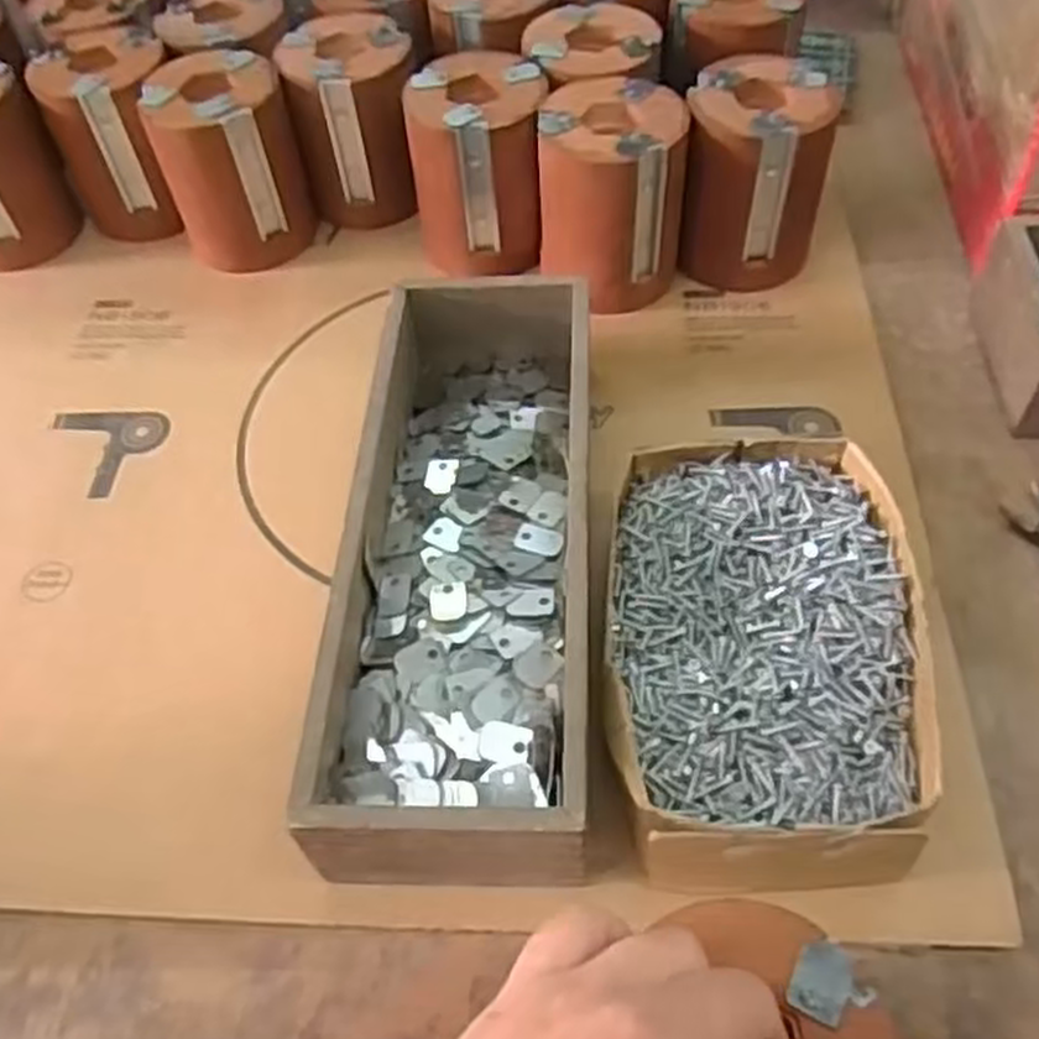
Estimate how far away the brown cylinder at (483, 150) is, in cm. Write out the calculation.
Opposite edges: (473, 51), (473, 275)
Real size ≈ 13.1 cm
Size in the image = 275 - 51 = 224 px
Focal length ≈ 970 px
Distance from the camera = focal length · real size / size in the image = 970 · 13.1 / 224 = 56.7 cm
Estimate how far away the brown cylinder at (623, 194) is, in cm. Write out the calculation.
Opposite edges: (617, 76), (597, 313)
Real size ≈ 13.3 cm
Size in the image = √((617 - 597)² + (313 - 76)²) = 238 px
Distance from the camera = focal length · real size / size in the image = 970 · 13.3 / 238 = 54.2 cm
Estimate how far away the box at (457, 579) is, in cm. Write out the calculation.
Opposite edges: (437, 281), (437, 885)
Real size ≈ 26.7 cm
Size in the image = 885 - 281 = 604 px
Distance from the camera = focal length · real size / size in the image = 970 · 26.7 / 604 = 42.9 cm
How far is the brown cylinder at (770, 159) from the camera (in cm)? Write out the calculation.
Opposite edges: (763, 54), (752, 292)
Real size ≈ 13.3 cm
Size in the image = √((763 - 752)² + (292 - 54)²) = 238 px
Distance from the camera = focal length · real size / size in the image = 970 · 13.3 / 238 = 54.2 cm
